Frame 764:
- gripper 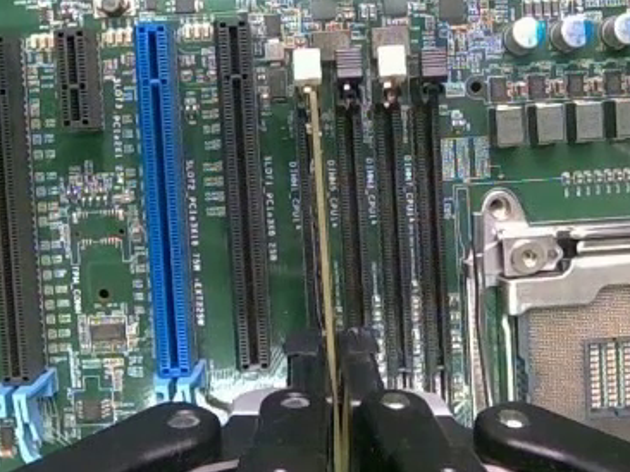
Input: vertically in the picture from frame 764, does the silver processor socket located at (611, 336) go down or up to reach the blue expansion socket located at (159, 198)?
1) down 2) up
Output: 2
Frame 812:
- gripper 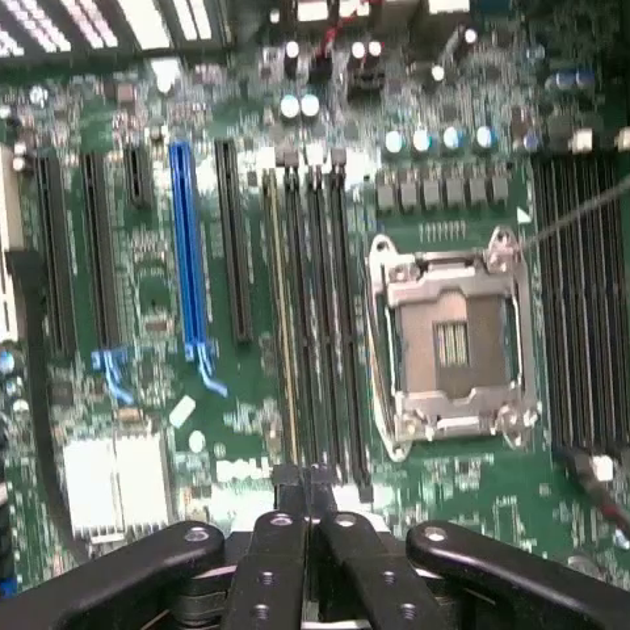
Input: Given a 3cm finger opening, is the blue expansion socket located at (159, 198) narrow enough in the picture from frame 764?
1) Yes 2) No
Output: 1
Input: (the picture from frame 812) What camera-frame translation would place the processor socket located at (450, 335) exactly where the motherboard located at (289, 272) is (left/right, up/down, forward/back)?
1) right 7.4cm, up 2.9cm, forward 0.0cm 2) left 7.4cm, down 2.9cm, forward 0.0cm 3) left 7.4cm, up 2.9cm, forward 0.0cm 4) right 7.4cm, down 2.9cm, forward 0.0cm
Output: 3
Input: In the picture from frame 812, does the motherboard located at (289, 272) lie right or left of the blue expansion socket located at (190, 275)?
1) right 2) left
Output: 1
